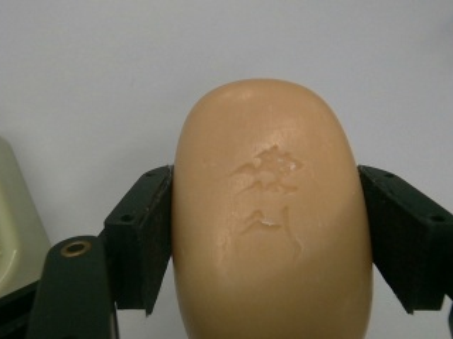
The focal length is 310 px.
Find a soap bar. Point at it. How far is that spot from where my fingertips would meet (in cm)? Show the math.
Where the fingertips would meet: at (259, 190), depth ≈ 11.4 cm
Soap bar: at (269, 229), depth ≈ 7.6 cm
Ahead = object depth - fingertip depth = 7.6 - 11.4 = -3.8 cm
Right of the fingertips ≈ -0.1 cm
Down from the fingertips ≈ 0.7 cm
Distance = sqrt(ahead^2 + right^2 + down^2) = sqrt((-3.8)^2 + (-0.1)^2 + 0.7^2) = 3.9 cm
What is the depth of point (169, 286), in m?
0.17
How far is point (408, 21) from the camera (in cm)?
27.8
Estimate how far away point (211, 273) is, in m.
0.07
